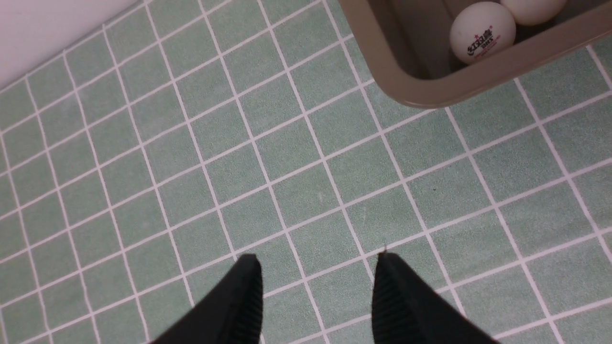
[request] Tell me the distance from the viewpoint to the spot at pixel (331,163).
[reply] 32.6 centimeters
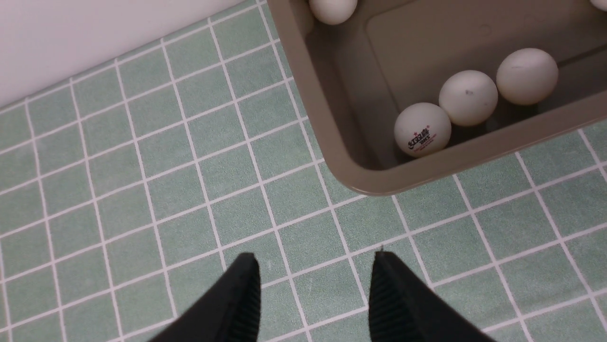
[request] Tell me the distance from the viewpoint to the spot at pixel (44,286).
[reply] 36.0 centimeters
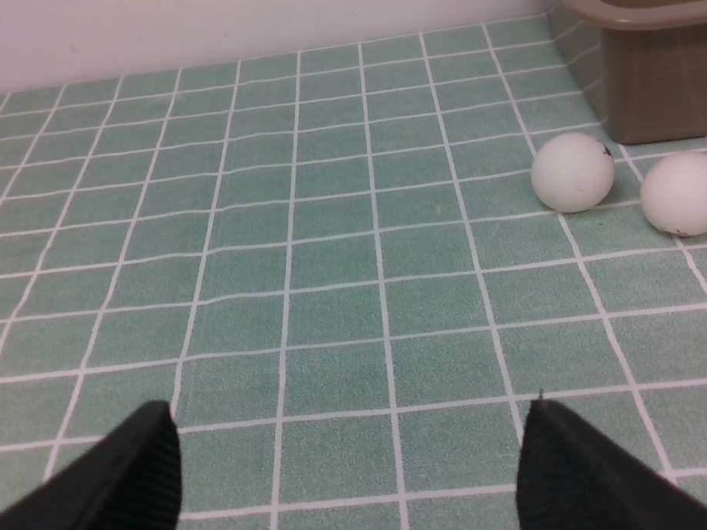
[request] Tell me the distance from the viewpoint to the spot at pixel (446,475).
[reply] 26.5 centimeters
